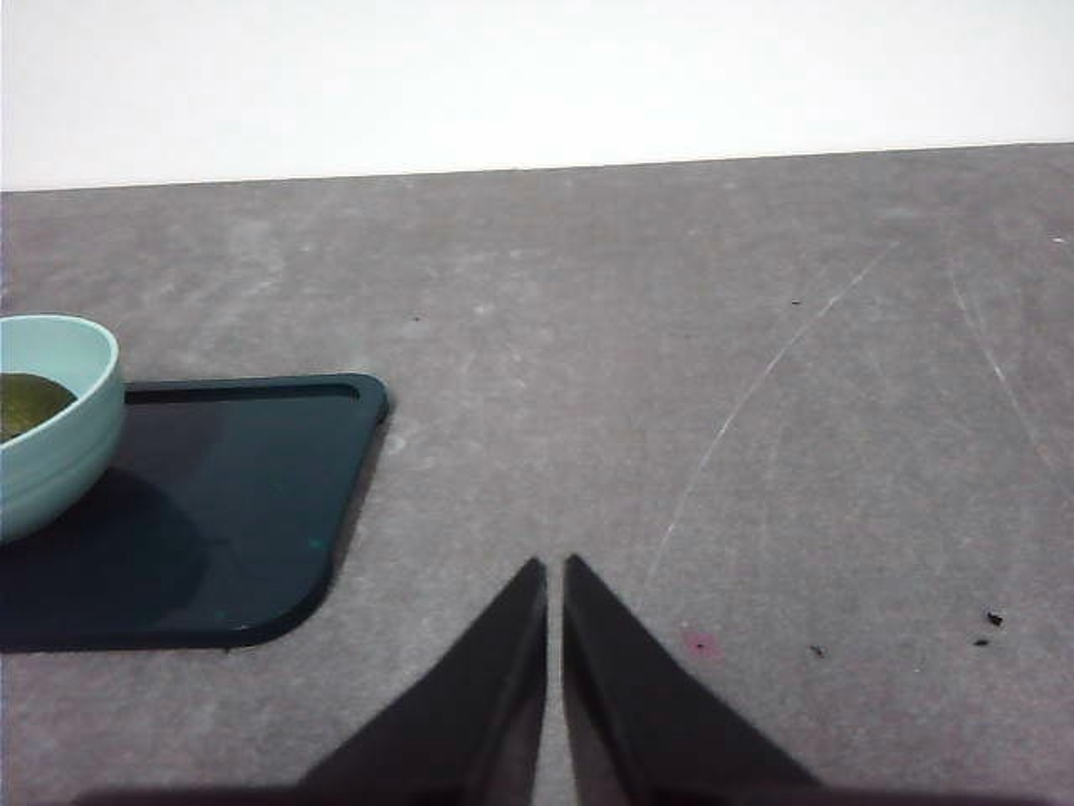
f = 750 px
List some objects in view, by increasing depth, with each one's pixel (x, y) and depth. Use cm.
light green bowl: [47, 467]; 27.4 cm
dark green round object: [27, 400]; 29.6 cm
black tray: [217, 518]; 30.9 cm

